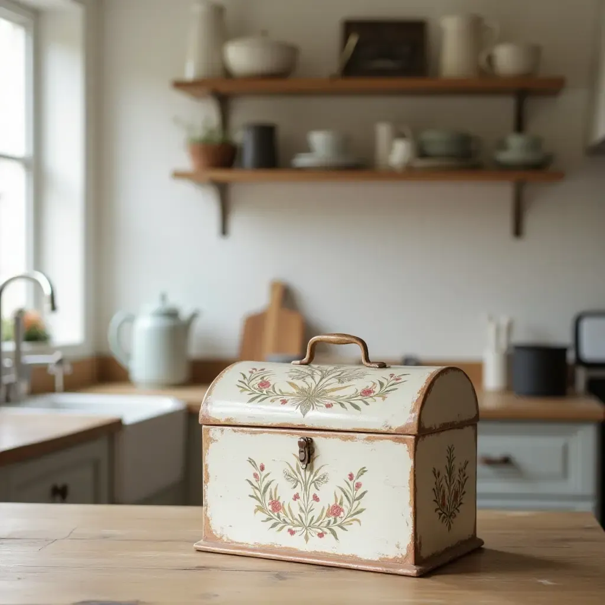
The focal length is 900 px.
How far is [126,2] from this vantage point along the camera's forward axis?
347 centimetres

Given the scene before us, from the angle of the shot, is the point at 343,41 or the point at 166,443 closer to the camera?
the point at 166,443

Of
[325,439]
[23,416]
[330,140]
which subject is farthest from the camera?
[330,140]

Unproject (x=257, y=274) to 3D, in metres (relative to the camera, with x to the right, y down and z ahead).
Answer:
(-0.17, -0.11, 3.43)

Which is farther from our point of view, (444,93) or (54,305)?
(444,93)

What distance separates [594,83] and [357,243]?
1028mm

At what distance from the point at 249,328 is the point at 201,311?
0.71 feet

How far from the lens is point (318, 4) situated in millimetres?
3367

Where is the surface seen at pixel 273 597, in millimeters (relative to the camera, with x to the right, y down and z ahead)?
(-29, 294, 891)

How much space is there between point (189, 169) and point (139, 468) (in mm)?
1311

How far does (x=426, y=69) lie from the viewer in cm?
324

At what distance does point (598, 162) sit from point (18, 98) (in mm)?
2144

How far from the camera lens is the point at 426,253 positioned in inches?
132

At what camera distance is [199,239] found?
11.3 feet

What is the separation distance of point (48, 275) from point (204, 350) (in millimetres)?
655

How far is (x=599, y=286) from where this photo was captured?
331 centimetres

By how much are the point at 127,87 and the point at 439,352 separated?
5.19 ft

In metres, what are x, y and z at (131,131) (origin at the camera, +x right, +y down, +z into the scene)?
(-0.67, -0.67, 3.49)

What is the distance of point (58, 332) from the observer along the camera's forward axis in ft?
11.2

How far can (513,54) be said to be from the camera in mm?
3070

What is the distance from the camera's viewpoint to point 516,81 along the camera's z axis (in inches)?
120

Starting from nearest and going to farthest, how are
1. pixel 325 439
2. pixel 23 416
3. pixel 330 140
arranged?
1. pixel 325 439
2. pixel 23 416
3. pixel 330 140

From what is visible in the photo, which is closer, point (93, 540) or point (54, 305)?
point (93, 540)
